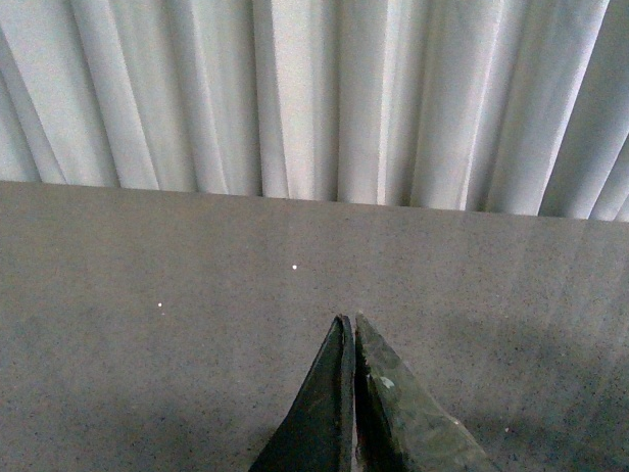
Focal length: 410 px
Tell me how far into the scene the white pleated curtain at (312, 93) sits, measured from the camera. In metres, please. Answer in JSON.
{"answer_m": 0.625}

How far from pixel (107, 193) is the white pleated curtain at (312, 93), in metres? Answer in JSON.
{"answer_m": 0.431}

Would pixel (107, 193) be farther from the viewpoint than pixel (449, 376)? Answer in JSON.
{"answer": true}

How far is pixel (373, 318) from me, looking through this camera, in metres? Answer in JSON.
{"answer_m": 0.454}

Compute the depth of pixel (385, 429) in camera coordinates. In metres, please. Answer in JSON.
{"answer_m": 0.066}

Say whether pixel (112, 272) is located less than 0.9 meters from the camera that shot this. Answer in JSON.
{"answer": true}

What distance separates pixel (387, 247) from the camera, in metres? Answer in JSON.
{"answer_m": 0.587}

How far from the camera would you say pixel (334, 269) is, in metres? Answer in JSON.
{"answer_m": 0.540}

